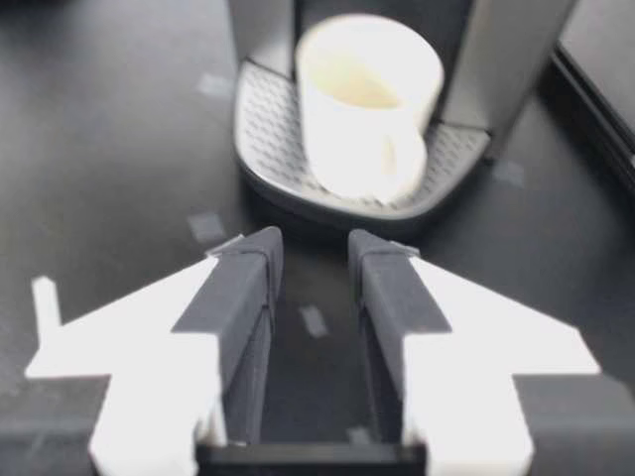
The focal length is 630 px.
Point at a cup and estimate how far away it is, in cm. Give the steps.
Location: (369, 73)
Endpoints: (299, 98), (430, 116)
Size in the image = √((430 - 299)² + (116 - 98)²) = 132 px
Actual size ≈ 7.5 cm
Distance from the camera = focal length · actual size / size in the image = 630 · 7.5 / 132 = 35.8 cm
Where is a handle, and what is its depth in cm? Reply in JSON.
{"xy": [400, 178], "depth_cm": 35.5}
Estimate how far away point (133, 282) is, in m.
0.400
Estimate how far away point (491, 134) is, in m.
0.448
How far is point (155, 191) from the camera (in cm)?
44.0
